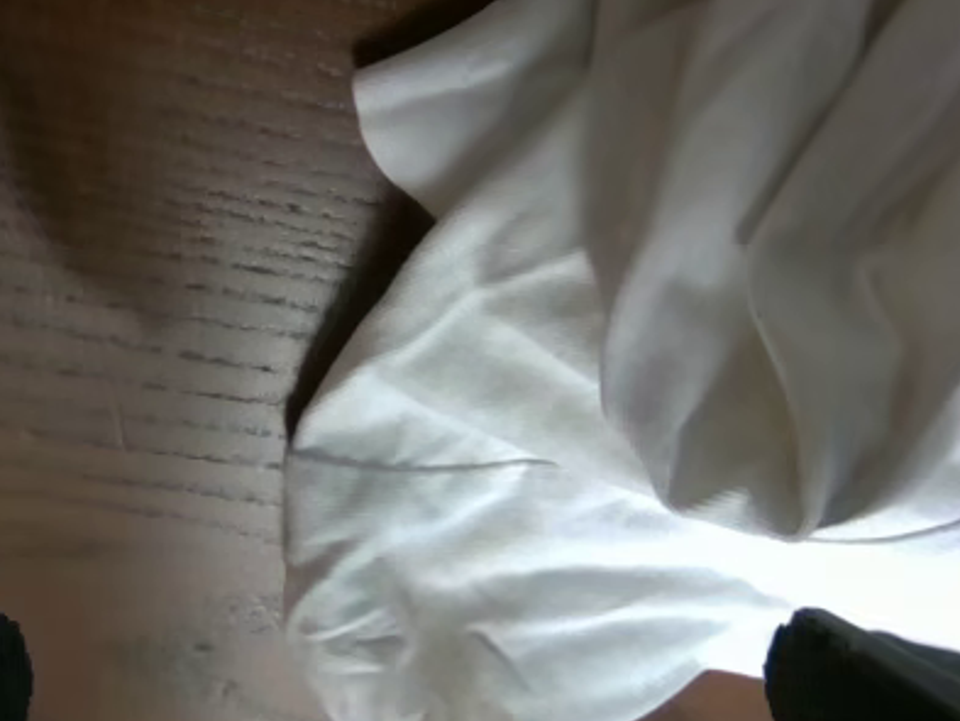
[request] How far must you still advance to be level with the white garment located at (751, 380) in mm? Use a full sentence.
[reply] The approach depth from the fingertips to the white garment located at (751, 380) is about 11 millimeters.
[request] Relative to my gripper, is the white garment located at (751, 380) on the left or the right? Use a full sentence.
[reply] Aligning the TCP with the white garment located at (751, 380) requires a shift to the right.
